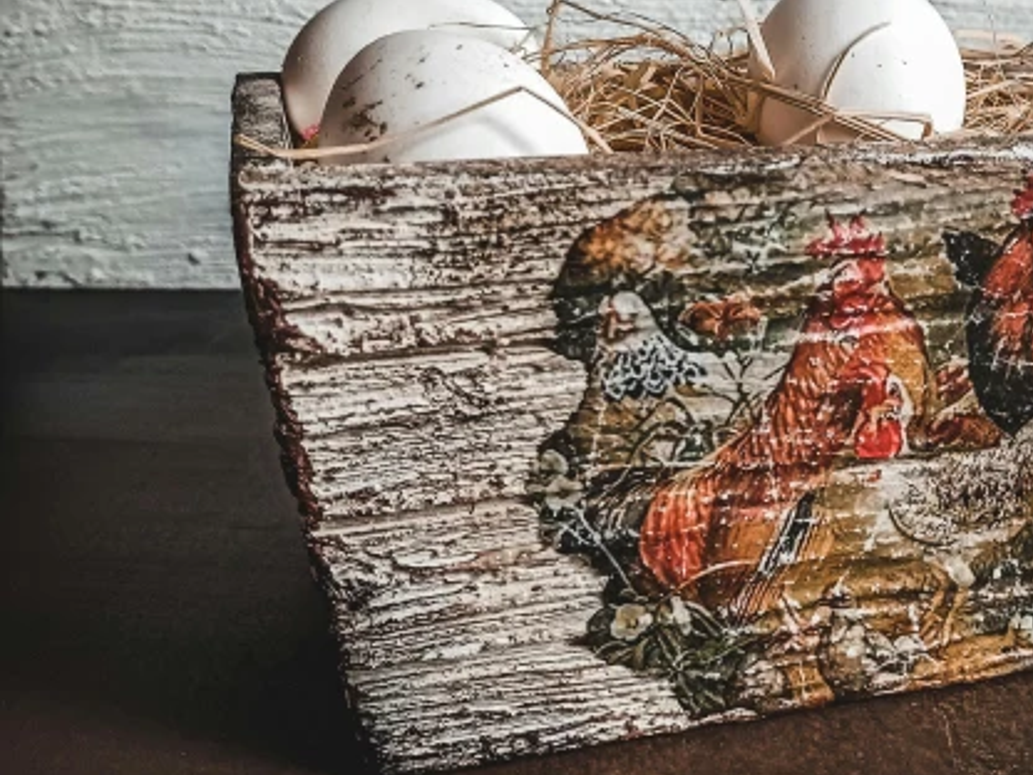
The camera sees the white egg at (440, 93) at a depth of 45cm.
